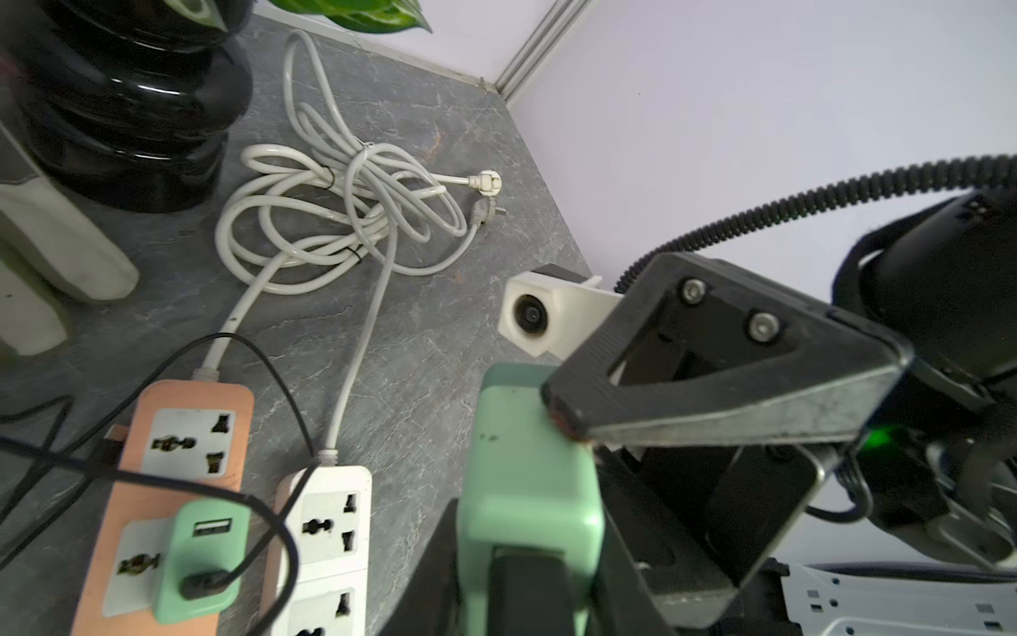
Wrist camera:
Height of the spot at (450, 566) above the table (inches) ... 8.5
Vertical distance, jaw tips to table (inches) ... 8.0
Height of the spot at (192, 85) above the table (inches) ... 3.9
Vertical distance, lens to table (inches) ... 11.2
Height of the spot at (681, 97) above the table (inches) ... 9.2
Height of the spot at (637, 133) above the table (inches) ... 6.3
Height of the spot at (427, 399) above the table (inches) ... 0.0
